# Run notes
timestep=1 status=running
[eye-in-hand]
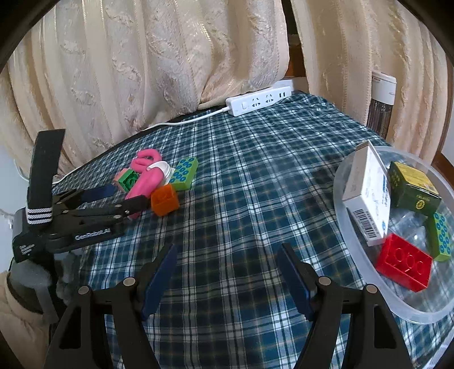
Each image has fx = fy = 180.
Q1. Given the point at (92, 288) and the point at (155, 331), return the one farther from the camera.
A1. The point at (92, 288), I'd say.

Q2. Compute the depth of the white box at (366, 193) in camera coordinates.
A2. That's 4 in.

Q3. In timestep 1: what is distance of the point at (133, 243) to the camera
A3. That's 8 in.

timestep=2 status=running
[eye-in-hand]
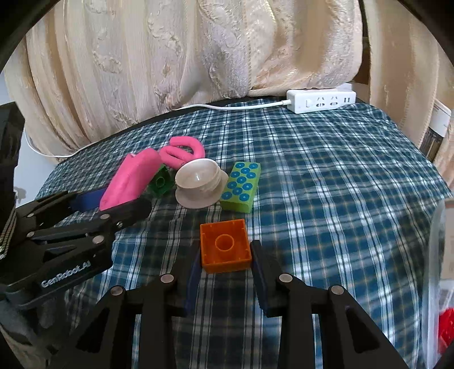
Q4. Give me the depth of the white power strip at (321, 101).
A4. It's about 11 in away.

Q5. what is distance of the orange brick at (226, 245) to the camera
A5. About 4 in from the camera.

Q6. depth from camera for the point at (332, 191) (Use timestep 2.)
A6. It's about 6 in away.

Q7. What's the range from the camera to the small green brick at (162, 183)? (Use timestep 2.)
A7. Somewhere near 8 in.

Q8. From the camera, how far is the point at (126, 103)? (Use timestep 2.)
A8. About 15 in from the camera.

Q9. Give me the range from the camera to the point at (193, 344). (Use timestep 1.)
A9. It's 4 in away.

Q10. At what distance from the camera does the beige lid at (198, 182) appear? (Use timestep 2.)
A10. Estimated at 7 in.

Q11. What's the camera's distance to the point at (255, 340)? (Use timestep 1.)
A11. Maybe 4 in.

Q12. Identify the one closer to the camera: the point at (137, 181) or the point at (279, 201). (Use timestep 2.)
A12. Pretty sure it's the point at (137, 181).

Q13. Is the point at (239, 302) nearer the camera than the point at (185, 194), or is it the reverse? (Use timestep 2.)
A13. The point at (239, 302) is closer to the camera.

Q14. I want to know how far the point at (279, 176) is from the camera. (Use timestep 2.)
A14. Estimated at 8 in.

